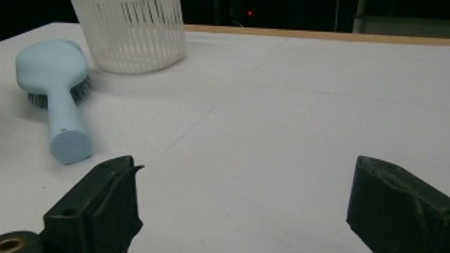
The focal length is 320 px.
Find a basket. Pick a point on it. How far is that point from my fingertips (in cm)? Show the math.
Where the fingertips would meet: at (242, 191), depth ≈ 11.2 cm
Basket: at (129, 22), depth ≈ 33.6 cm
Forward = object depth − fingertip depth = 33.6 − 11.2 = 22.4 cm
Right of the fingertips ≈ -10.3 cm
Down from the fingertips ≈ -16.6 cm
Straight-line distance = √(forward² + right² + down²) = √(22.4² + (-10.3)² + (-16.6)²) = 29.7 cm
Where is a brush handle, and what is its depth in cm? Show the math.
Pixel: (70, 139)
Edges: (50, 131), (80, 121)
Span in pixels = √((80 − 50)² + (131 − 121)²) = 32 px
Real span ≈ 2.2 cm
Depth = focal length × real span / span in pixels = 320 × 2.2 / 32 = 22.0 cm
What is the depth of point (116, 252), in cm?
8.2
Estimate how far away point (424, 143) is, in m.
0.222
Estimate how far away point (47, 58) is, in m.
0.330
